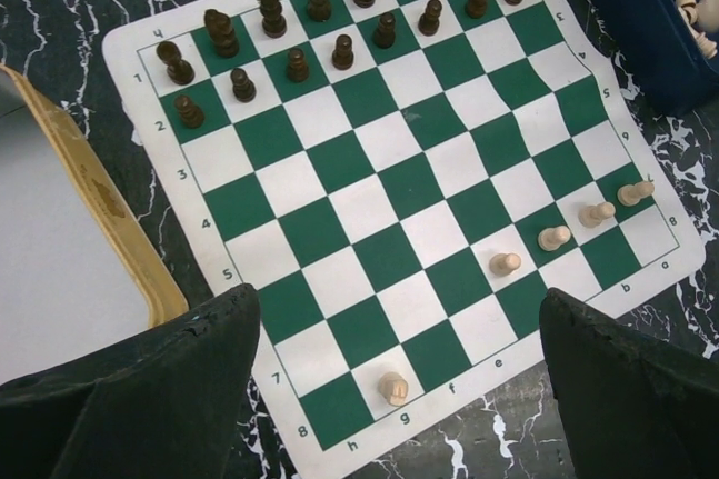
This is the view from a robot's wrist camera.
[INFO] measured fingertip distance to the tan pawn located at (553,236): 8.1 inches
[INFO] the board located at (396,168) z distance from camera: 13.3 inches
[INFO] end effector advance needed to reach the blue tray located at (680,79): 9.0 inches
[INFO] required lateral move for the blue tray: Right
